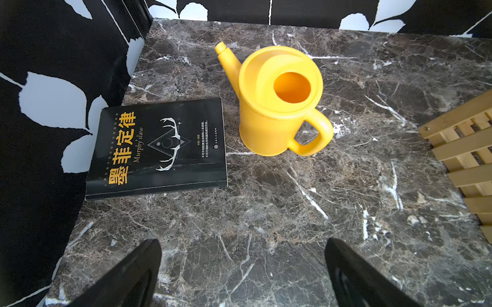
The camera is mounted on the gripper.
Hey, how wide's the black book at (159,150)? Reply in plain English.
Looks like 5.7 in.
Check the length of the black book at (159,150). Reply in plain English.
It's 8.1 in long.
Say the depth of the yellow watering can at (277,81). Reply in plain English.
Around 7.8 in.
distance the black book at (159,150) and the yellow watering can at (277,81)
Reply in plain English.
Best guess: 7.9 in.
